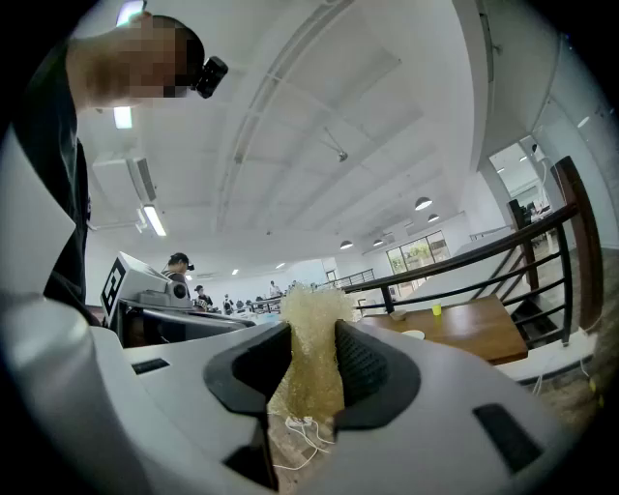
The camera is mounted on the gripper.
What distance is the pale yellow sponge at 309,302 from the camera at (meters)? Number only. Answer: 0.101
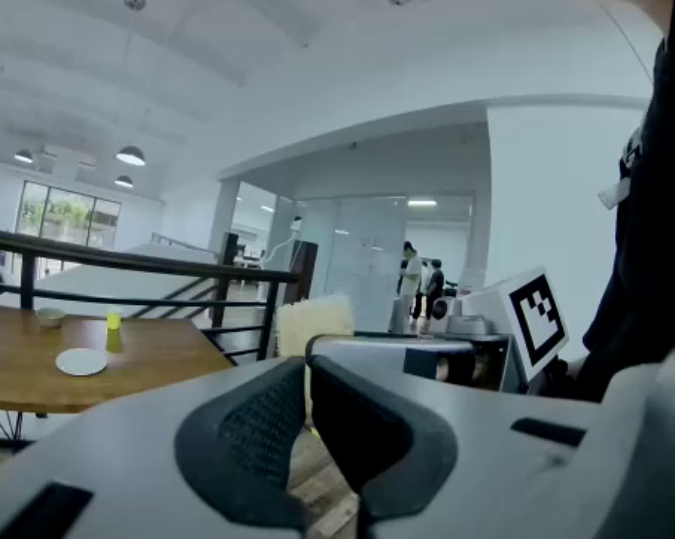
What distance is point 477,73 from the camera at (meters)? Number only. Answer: 0.988
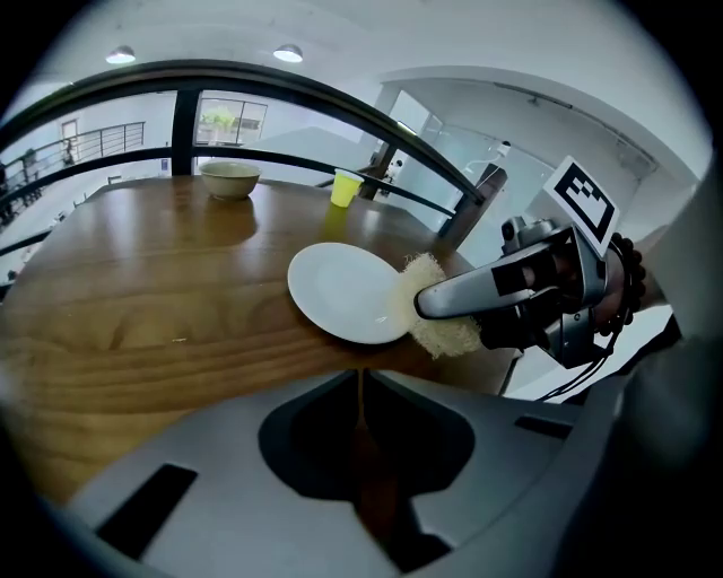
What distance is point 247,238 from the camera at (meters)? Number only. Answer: 0.190
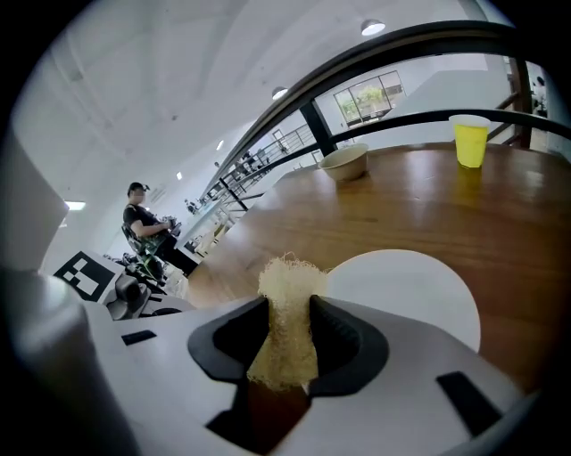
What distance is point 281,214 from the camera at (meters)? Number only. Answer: 0.329
